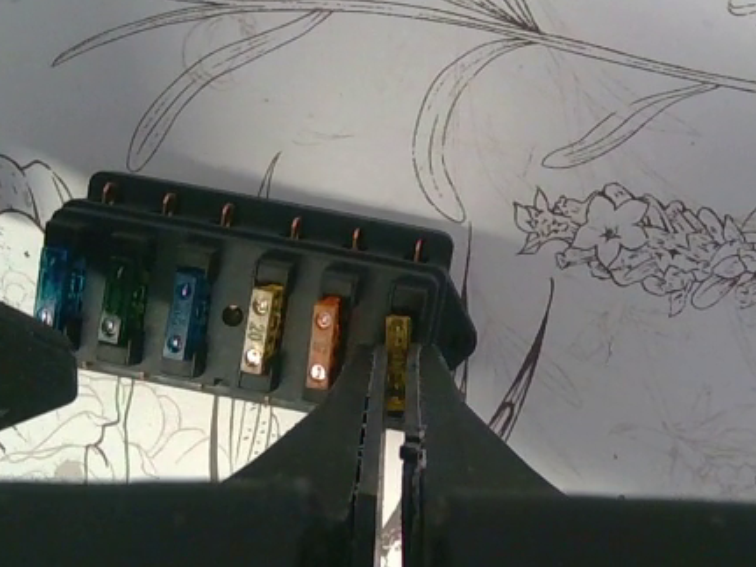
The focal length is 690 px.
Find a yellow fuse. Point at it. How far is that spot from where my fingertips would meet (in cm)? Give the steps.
Where the fingertips would meet: pixel (377, 363), depth ≈ 14.9 cm
Yellow fuse: pixel (263, 318), depth ≈ 15.3 cm
Forward = object depth - fingertip depth = 15.3 - 14.9 = 0.4 cm
Right of the fingertips ≈ -2.5 cm
Down from the fingertips ≈ -0.9 cm
Distance = √(forward² + right² + down²) = √(0.4² + (-2.5)² + (-0.9)²) = 2.7 cm
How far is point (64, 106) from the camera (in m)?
0.18
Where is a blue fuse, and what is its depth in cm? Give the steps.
Location: (185, 332)
Edges: (181, 373), (193, 267)
Apparent size = √((193 - 181)² + (373 - 267)²) = 107 px
Actual size ≈ 2.4 cm
Distance = focal length · actual size / apparent size = 690 · 2.4 / 107 = 15.5 cm
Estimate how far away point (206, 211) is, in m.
0.17
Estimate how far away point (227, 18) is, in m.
0.18
